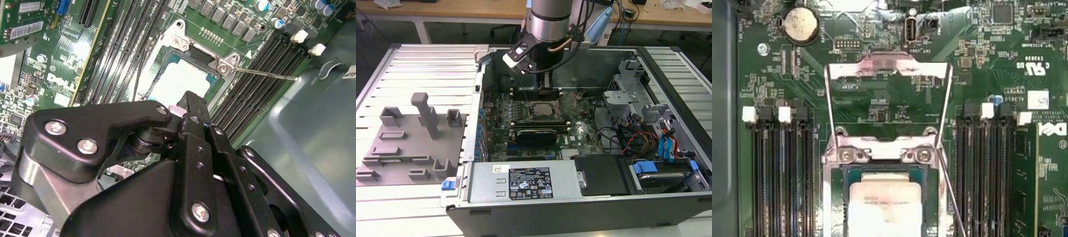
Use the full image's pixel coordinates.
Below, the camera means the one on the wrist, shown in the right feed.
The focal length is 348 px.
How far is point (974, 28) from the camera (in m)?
0.214
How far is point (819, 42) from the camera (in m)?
0.214
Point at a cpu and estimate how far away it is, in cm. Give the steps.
Position in the image: (882, 211)
Edge pixels: (847, 214), (922, 214)
Size in pixels = 922 - 847 = 75 px
Actual size ~ 4.5 cm
Depth = focal length * actual size / size in pixels = 348 * 4.5 / 75 = 20.9 cm
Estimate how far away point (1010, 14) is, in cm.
21.4
